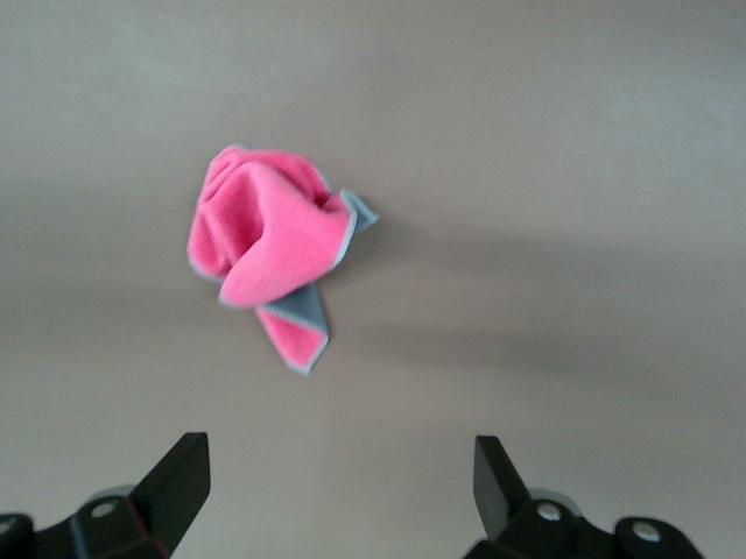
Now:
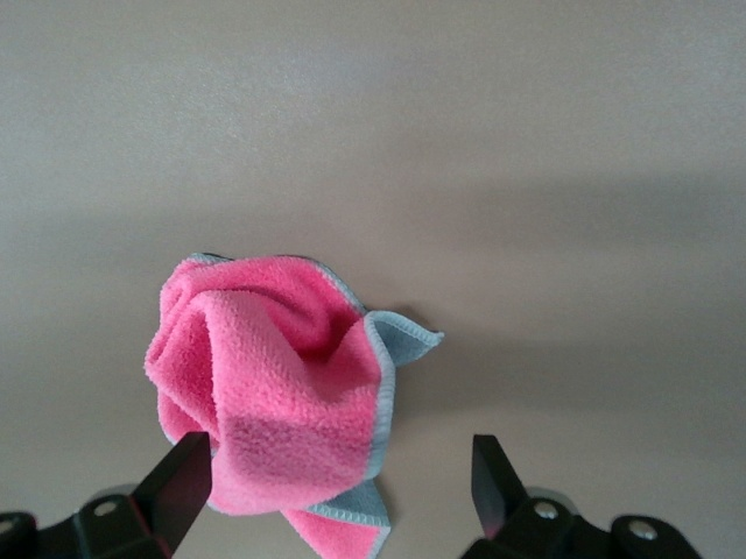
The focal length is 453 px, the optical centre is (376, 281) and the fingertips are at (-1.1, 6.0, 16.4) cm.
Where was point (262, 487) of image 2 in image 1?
[280, 260]
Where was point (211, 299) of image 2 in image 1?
[256, 164]
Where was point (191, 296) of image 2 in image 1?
[239, 164]
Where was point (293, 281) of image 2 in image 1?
[297, 169]
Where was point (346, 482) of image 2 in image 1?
[326, 260]
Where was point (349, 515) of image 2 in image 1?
[306, 320]
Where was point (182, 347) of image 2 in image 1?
[227, 194]
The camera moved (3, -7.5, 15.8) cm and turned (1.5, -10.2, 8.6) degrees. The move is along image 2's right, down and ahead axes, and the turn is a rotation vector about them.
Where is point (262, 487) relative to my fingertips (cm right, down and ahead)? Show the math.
Same point in image 1: (280, 260)
Lens distortion: small
Without the rotation = (280, 260) rotated by (-1.5, 10.2, -8.6) degrees = (361, 280)
Shift in y = 280 - 487 = -207 px
Pixels from centre = 280 - 281 = -1 px
Depth = (focal length * move down - pixels from centre * move ahead) / shift = (453 * (-7.5) - (-1) * 15.8) / (-207) = (-3397.5 - (-15.8)) / (-207) = -3381.7 / (-207) = 16.3 cm
Right of the camera = (x - centre x) * depth / focal length = (262 - 376) * 16.3 / 453 = -4.1 cm
Down from the camera = (y - centre y) * depth / focal length = (487 - 281) * 16.3 / 453 = 7.4 cm
From the fingertips = (right, down, depth) - fingertips = (-4.1, 7.4, 16.3) - (-1.1, 6.0, 16.4) = (-3.0, 1.4, -0.1) cm
Between the fingers? maybe
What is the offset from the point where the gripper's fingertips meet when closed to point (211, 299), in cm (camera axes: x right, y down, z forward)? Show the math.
Same point in image 1: (256, 164)
Lens distortion: small
Without the rotation = (256, 164) rotated by (-1.5, 10.2, -8.6) degrees = (325, 193)
Shift in x = 325 - 211 = 114 px
Pixels from centre = 325 - 376 = -51 px
Depth = (focal length * move right - pixels from centre * move ahead) / shift = (453 * 3 - (-51) * 15.8) / 114 = (1359 - (-805.8)) / 114 = 2164.8 / 114 = 19.0 cm
Right of the camera = (x - centre x) * depth / focal length = (211 - 376) * 19.0 / 453 = -6.9 cm
Down from the camera = (y - centre y) * depth / focal length = (299 - 281) * 19.0 / 453 = 0.8 cm
From the fingertips = (right, down, depth) - fingertips = (-6.9, 0.8, 19.0) - (-1.1, 6.0, 16.4) = (-5.8, -5.2, 2.6) cm
Between the fingers? no
